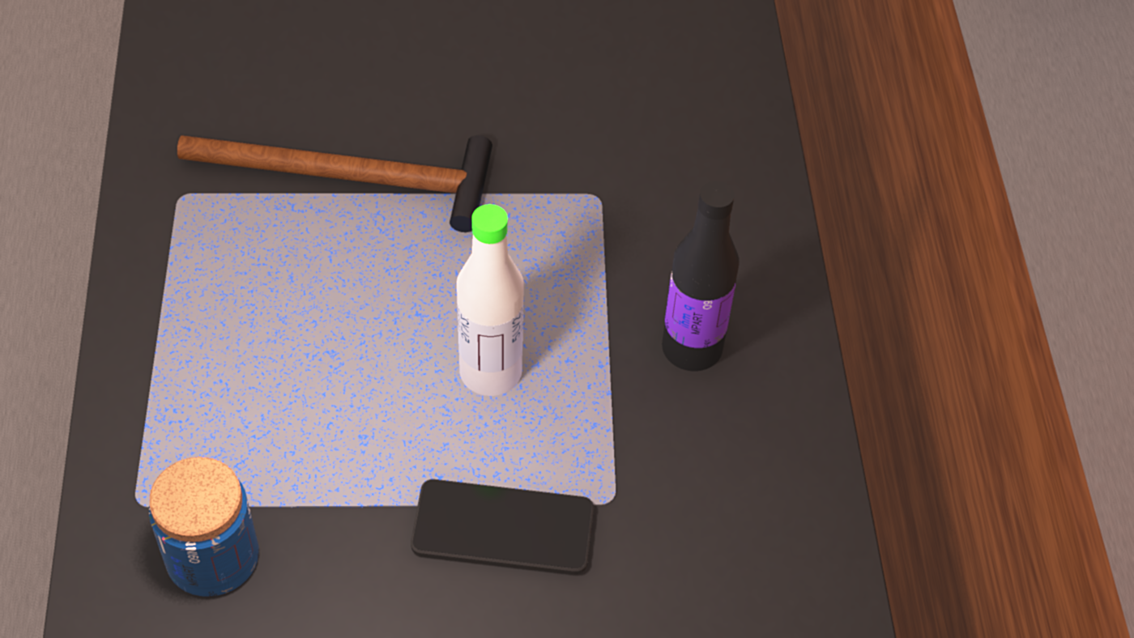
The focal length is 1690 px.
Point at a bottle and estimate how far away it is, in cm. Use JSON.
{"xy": [490, 308], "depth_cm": 149.8}
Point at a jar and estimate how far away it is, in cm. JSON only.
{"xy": [203, 526], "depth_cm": 139.5}
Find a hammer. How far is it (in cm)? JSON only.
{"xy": [358, 169], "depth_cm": 174.1}
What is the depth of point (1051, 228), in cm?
271.1
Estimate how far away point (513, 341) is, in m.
1.553
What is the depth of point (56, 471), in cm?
239.1
